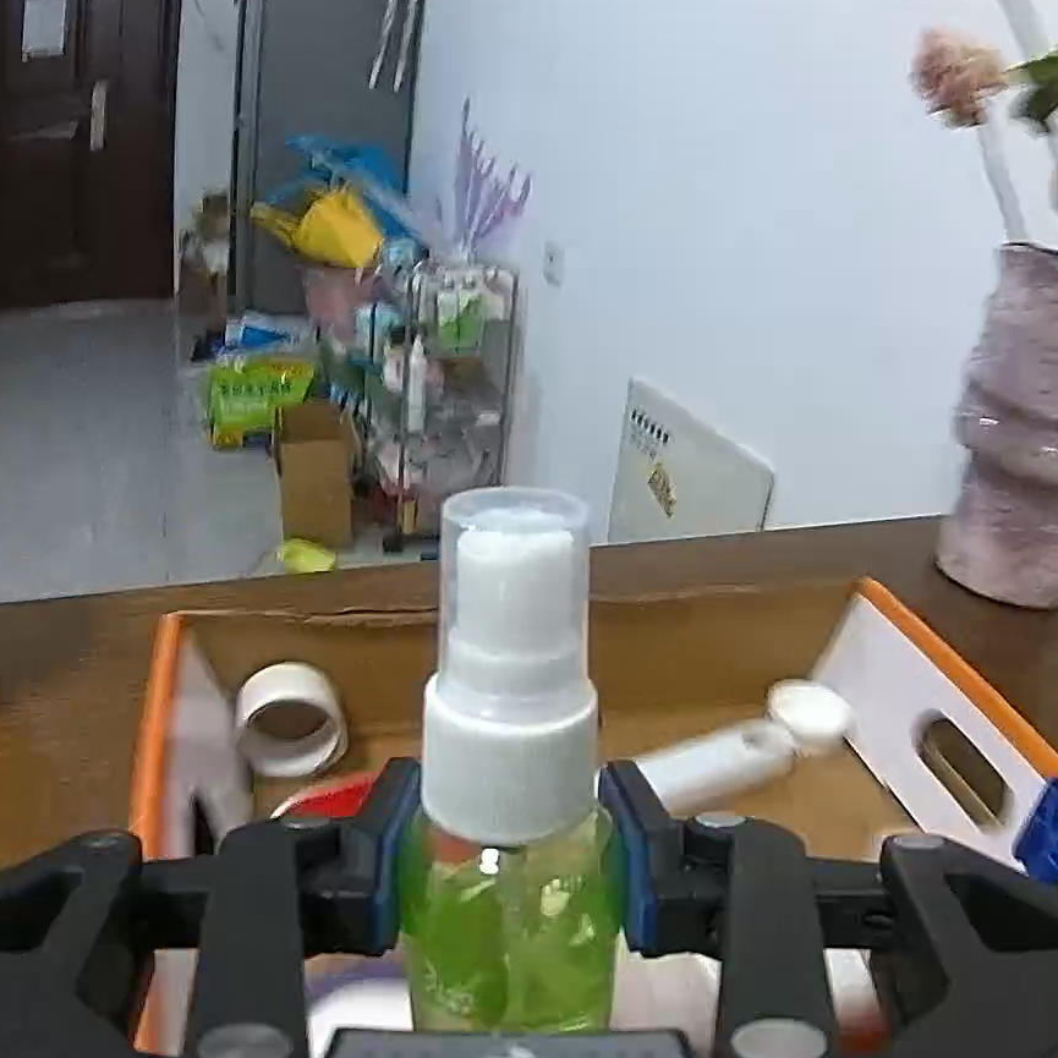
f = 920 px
Is the cardboard box at pixel (312,438)'s pixel x-coordinate greater than half the image width?

No

When the cardboard box at pixel (312,438) is dragged toward the photo's centre, which side of it trails, left or right?

Left

If you stood in front of the camera looking at it, would the tape roll at pixel (291,730) be on your left?

No

